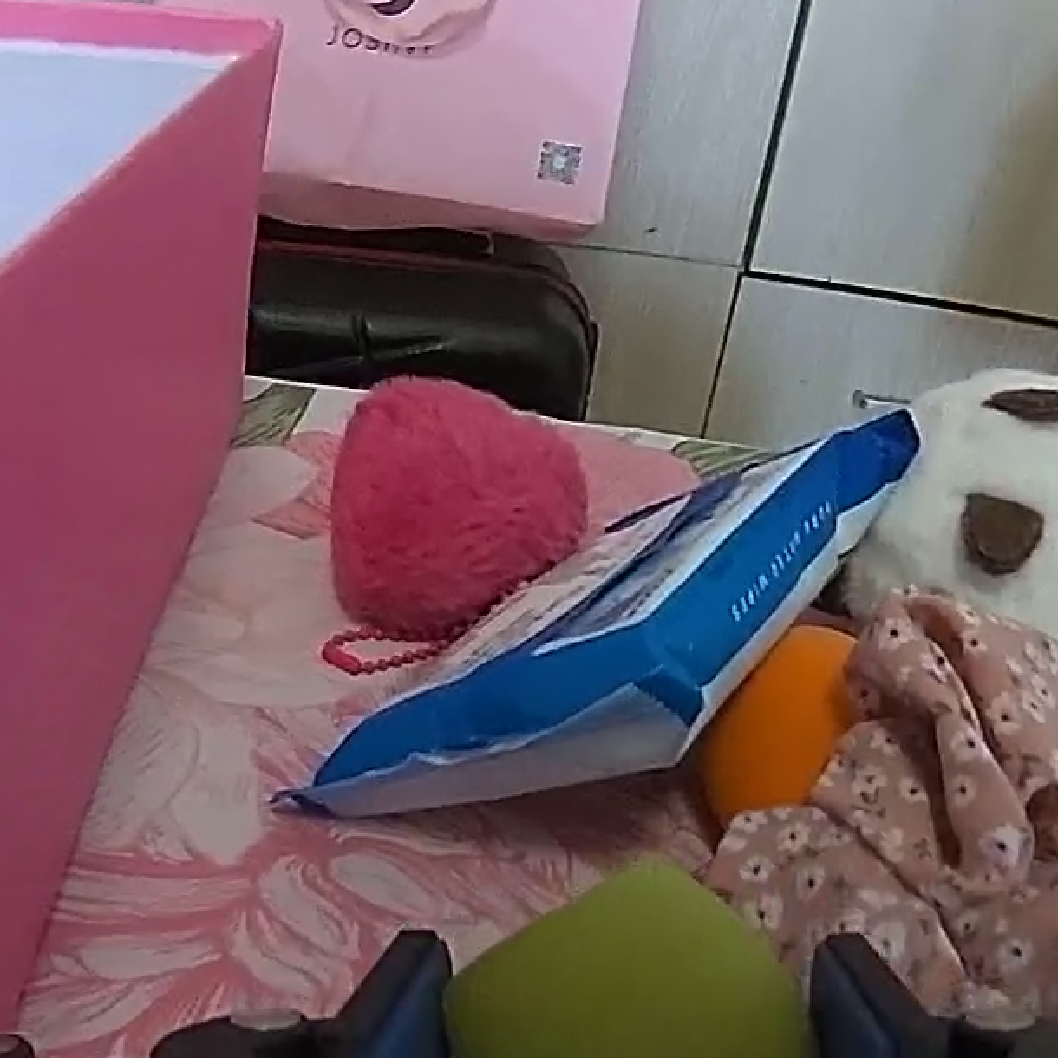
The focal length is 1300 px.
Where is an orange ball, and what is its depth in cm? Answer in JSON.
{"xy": [781, 727], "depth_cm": 22.0}
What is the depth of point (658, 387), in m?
1.06
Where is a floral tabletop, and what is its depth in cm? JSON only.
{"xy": [191, 875], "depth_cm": 20.8}
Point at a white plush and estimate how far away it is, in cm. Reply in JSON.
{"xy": [1024, 510], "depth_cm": 25.4}
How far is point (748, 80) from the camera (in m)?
0.91
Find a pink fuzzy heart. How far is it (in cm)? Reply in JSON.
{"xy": [451, 502], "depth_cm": 26.7}
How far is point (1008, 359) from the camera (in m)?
1.09
